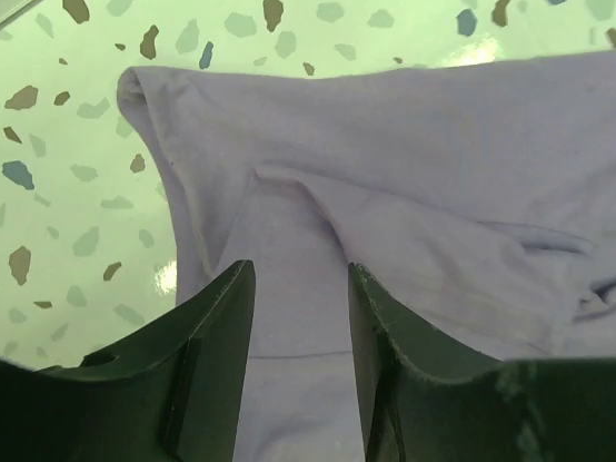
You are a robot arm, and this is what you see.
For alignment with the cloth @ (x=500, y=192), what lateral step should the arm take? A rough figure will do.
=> right by 11 centimeters
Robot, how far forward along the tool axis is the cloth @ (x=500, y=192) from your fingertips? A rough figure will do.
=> 9 centimeters
